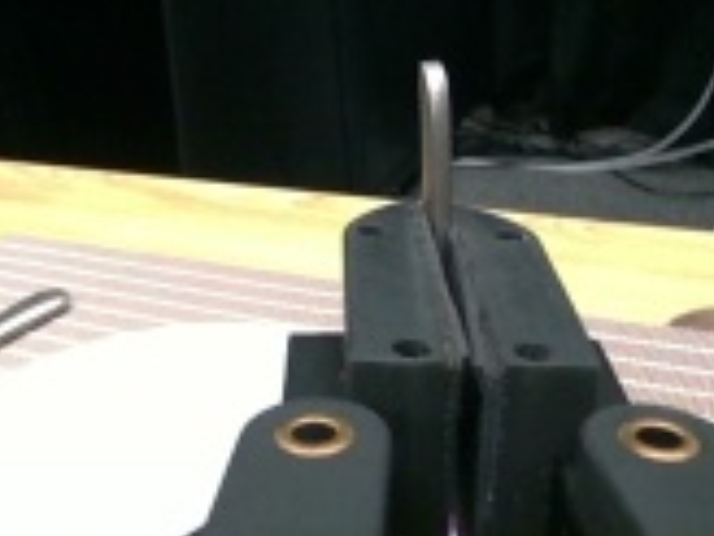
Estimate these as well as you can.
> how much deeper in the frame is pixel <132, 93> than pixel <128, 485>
3.8 feet
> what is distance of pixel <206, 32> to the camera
4.8 feet
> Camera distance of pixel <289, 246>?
1.5 feet
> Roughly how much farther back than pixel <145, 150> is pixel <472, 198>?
1.1 feet
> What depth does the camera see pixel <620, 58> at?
6.3 feet
